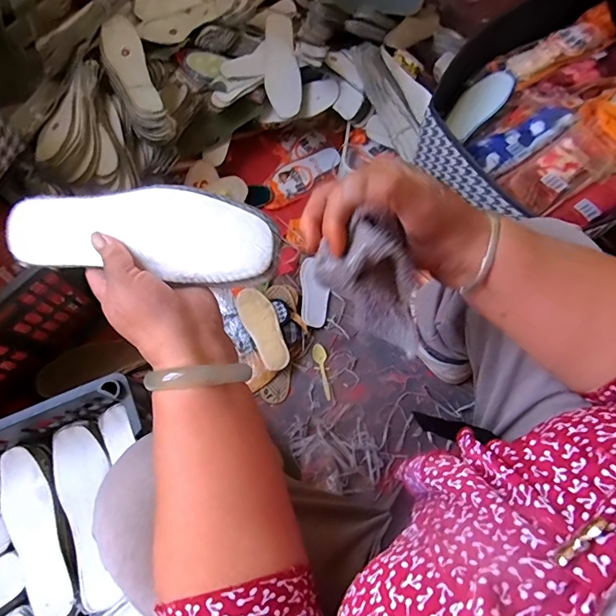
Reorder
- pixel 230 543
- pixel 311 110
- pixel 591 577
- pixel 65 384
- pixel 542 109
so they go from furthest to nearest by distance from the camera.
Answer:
pixel 311 110
pixel 65 384
pixel 542 109
pixel 230 543
pixel 591 577

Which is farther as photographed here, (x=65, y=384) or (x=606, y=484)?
(x=65, y=384)

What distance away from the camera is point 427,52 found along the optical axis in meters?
1.03

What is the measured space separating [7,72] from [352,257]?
98.2cm

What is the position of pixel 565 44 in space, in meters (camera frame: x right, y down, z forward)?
(0.431, -0.441, 0.743)

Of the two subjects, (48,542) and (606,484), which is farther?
(48,542)

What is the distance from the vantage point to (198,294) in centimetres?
32.6

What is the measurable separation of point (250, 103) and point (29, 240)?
0.66 meters

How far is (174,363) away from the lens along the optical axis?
0.941ft

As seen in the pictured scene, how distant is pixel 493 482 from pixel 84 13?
98.3 centimetres

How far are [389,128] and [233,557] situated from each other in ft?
2.58

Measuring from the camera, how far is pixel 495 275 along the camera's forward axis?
310 mm

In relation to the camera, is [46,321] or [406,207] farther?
[46,321]

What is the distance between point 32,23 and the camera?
0.87 m

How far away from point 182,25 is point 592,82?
2.493 feet

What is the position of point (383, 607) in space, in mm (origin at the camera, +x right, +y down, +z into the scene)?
(42, 167, 236)

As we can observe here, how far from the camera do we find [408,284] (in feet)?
1.00

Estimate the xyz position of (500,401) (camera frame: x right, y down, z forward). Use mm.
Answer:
(195, 95, 438)

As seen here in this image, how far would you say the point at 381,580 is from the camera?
0.824 ft

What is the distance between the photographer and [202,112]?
883 mm

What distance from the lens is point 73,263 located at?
33.8 cm

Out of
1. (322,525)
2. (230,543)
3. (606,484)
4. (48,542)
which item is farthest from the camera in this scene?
(48,542)

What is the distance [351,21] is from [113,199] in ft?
2.52
